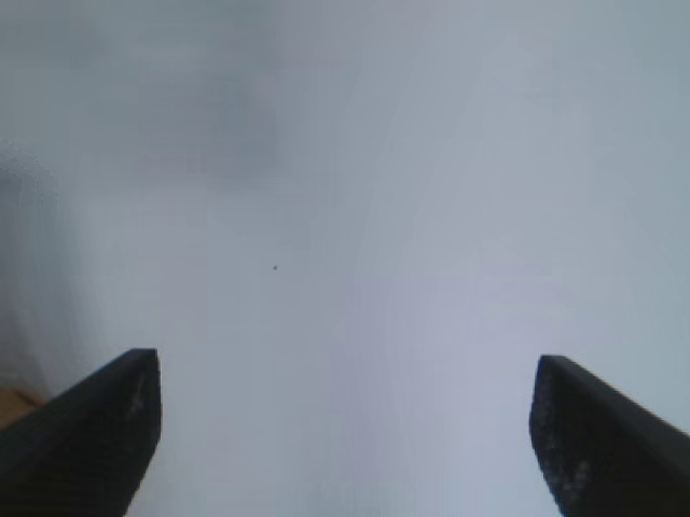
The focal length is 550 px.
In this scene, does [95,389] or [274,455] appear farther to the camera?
[274,455]

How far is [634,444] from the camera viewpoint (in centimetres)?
8.5

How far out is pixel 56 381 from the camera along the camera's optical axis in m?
0.305

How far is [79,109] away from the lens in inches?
11.85

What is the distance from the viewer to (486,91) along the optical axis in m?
0.320

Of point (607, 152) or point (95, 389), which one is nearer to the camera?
point (95, 389)

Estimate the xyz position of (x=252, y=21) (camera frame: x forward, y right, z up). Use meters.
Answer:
(0.308, -0.053, 0.125)

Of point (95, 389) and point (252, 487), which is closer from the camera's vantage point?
point (95, 389)

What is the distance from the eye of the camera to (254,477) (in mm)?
315

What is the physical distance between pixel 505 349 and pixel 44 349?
25.8 centimetres

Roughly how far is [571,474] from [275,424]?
234 millimetres

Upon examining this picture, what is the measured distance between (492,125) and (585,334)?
135 mm

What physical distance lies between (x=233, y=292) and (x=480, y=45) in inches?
7.84

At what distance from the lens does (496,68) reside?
1.050 ft

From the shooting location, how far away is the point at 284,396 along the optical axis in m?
0.315

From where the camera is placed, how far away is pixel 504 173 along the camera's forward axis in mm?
323

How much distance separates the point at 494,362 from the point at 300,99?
0.189m

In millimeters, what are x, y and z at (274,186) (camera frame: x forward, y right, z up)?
(312, -42, 34)

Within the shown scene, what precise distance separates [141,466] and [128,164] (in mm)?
226

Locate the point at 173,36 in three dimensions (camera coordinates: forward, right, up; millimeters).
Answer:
(304, -96, 115)

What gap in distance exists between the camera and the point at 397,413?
318 millimetres
